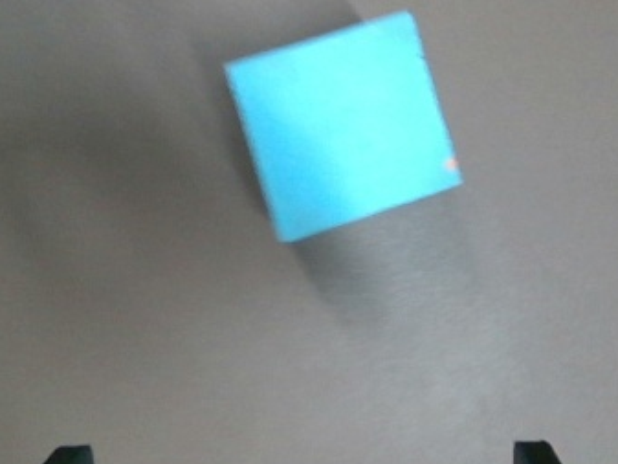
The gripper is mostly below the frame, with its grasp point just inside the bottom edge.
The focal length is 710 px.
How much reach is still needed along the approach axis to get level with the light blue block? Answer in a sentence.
Depth-wise, along the approach, the light blue block lies in front of the fingers by 6.9 cm.
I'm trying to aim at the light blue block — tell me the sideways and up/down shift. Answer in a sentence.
You point straight at the light blue block after moving 0.7 cm to the right and 7.9 cm up.
